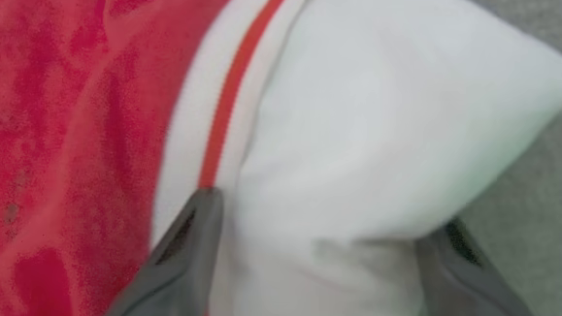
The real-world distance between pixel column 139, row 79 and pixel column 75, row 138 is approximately 0.020 meters.
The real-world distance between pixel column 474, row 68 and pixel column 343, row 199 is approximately 0.039 meters.
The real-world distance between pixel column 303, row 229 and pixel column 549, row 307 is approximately 0.058 meters.
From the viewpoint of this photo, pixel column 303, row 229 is 0.101 meters away.
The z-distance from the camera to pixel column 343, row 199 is 0.100 meters.
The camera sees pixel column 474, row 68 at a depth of 0.098 meters.
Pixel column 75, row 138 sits 0.110 meters from the camera.
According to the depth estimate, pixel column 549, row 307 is 0.101 meters from the camera.
